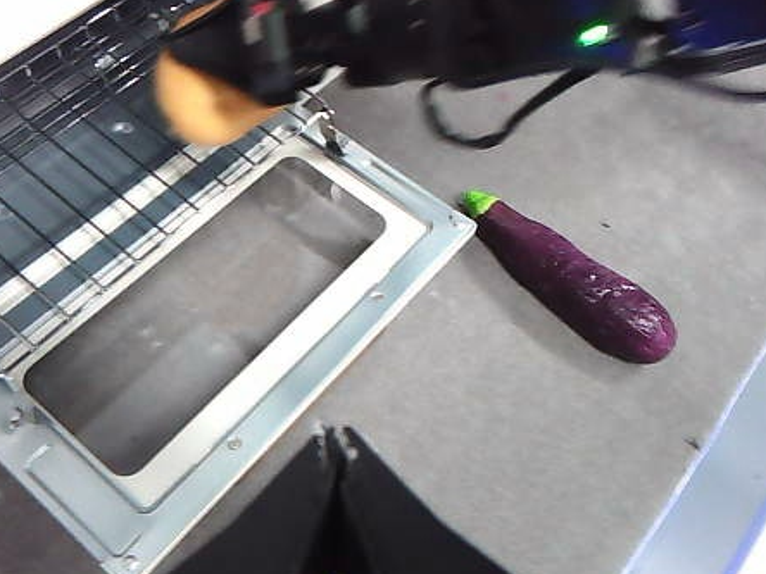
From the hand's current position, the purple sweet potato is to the right.
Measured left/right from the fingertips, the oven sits 17.7 cm to the left.
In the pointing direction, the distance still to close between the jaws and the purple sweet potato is 35.9 cm.
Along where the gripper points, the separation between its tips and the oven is 32.3 cm.
